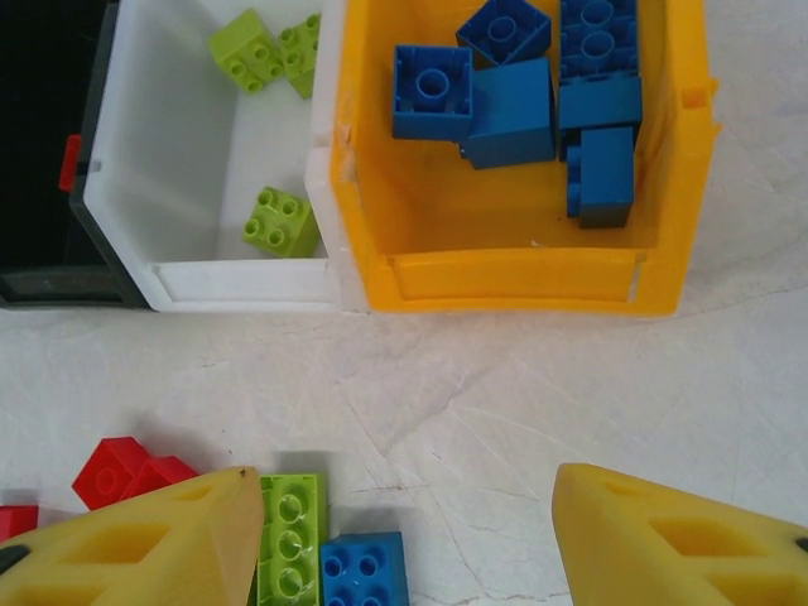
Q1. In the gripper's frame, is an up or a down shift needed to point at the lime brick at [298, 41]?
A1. up

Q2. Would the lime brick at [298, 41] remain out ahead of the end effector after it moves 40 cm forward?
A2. no

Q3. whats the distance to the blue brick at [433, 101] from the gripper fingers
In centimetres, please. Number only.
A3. 15.6

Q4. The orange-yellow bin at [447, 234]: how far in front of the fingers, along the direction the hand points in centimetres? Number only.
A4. 16.1

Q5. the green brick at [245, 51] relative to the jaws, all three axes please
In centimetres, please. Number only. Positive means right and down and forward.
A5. (-8.5, -7.8, 23.2)

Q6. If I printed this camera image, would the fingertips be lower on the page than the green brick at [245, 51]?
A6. yes

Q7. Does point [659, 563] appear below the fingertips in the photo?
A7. yes

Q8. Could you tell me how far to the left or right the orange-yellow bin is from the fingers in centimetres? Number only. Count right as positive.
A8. 2.1

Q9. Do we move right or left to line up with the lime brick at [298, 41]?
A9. left

